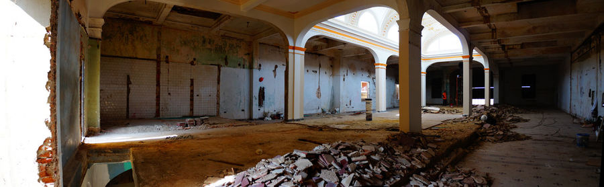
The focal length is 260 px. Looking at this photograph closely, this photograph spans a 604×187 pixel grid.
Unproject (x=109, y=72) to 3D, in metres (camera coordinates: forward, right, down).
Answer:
(8.80, -6.43, -0.70)

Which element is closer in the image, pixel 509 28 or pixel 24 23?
pixel 24 23

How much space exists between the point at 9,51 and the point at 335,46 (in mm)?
12451

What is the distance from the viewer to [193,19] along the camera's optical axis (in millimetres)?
9531

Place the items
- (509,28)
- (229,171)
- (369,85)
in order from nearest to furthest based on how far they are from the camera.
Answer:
(229,171) < (509,28) < (369,85)

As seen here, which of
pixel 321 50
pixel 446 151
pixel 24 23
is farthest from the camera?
pixel 321 50

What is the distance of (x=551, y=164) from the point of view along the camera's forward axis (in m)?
4.82

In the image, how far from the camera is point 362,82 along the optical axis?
61.2 feet

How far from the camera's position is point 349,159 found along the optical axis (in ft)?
12.6

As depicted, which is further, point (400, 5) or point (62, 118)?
point (400, 5)

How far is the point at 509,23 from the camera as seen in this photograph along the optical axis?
9172 millimetres

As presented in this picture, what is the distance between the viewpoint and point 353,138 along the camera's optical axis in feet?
19.8

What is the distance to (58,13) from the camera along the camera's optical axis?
111 inches

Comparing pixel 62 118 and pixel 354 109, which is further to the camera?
pixel 354 109

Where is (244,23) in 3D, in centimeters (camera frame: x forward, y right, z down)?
(1016, -221, -270)

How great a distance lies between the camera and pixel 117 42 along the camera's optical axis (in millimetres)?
8906

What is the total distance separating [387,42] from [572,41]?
799cm

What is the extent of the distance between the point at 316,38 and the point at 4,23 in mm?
11232

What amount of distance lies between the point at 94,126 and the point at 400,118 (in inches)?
297

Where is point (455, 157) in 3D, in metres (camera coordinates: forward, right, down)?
(5.23, 3.04, 1.26)

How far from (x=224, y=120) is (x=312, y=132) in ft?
13.7

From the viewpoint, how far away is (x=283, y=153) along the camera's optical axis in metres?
4.60

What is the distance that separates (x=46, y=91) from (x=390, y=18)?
1394cm
